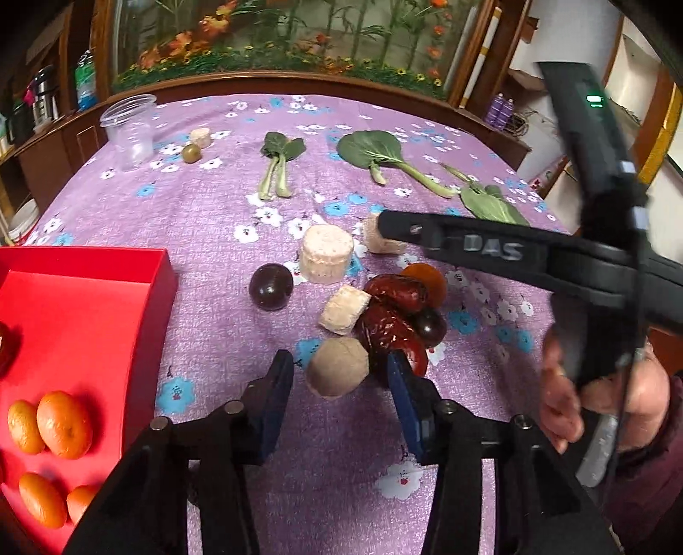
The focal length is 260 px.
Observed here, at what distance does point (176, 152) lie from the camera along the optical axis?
10.12 inches

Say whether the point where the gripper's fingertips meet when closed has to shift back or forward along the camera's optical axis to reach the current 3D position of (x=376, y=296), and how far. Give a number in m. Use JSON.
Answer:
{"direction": "forward", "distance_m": 0.025}

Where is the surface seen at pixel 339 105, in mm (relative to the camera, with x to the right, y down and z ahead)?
(-3, -393, 469)

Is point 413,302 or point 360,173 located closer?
point 413,302

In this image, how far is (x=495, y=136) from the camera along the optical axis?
111.5 centimetres

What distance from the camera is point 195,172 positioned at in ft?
0.758

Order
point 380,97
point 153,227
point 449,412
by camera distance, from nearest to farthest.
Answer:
point 449,412, point 153,227, point 380,97

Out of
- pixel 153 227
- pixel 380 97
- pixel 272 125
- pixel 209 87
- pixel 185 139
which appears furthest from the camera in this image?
pixel 380 97

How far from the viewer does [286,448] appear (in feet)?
0.369

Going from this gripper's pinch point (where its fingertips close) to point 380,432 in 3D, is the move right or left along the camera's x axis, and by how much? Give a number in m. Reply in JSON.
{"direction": "right", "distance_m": 0.022}

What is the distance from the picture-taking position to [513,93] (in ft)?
3.249

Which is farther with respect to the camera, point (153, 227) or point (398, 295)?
point (153, 227)

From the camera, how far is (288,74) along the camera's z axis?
843mm

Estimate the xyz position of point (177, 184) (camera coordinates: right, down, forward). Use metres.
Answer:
(-0.167, -0.106, 0.216)

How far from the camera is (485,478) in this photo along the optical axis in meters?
0.112

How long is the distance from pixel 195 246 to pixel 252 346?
0.312ft

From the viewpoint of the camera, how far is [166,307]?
135 millimetres

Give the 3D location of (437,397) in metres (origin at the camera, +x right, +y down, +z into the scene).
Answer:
(0.034, 0.038, 0.081)

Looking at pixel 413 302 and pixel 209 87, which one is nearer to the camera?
pixel 413 302

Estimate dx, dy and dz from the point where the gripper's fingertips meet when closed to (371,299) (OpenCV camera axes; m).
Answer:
(0.018, -0.028, 0.024)

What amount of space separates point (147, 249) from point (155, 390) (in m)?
0.082

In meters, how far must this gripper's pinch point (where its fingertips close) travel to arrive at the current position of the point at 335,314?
0.023

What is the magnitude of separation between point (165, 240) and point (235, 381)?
12.9 centimetres

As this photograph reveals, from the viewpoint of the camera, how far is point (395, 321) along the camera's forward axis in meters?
0.141

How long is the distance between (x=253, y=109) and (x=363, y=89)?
0.883 meters

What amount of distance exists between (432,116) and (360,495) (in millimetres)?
1538

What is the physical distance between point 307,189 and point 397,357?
0.627 ft
